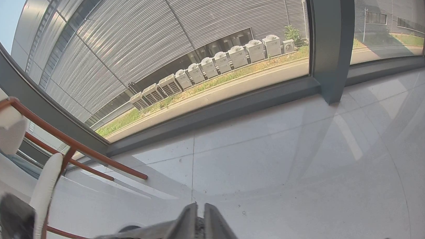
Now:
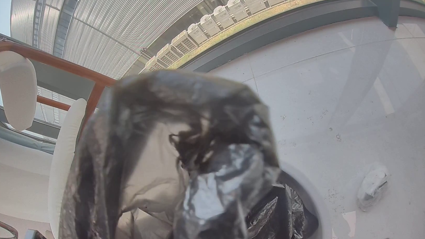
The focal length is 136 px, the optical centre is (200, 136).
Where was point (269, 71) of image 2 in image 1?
[204, 150]
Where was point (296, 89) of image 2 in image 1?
[220, 169]
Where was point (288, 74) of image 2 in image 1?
[217, 155]
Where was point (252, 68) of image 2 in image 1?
[194, 144]
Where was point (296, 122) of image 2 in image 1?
[213, 197]
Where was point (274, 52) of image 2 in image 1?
[213, 133]
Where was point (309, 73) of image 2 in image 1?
[233, 156]
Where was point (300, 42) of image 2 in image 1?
[235, 126]
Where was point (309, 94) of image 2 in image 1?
[228, 175]
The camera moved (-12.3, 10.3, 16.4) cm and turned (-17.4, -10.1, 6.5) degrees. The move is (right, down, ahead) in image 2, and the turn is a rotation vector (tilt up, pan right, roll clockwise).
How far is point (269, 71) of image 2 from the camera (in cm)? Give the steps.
Match in image 1: (204, 150)
Lens distortion: too large to triangulate
Estimated depth ≈ 42.2 cm
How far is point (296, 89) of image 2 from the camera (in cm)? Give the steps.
Match in image 1: (220, 169)
Lens distortion: too large to triangulate
Estimated depth ≈ 35.2 cm
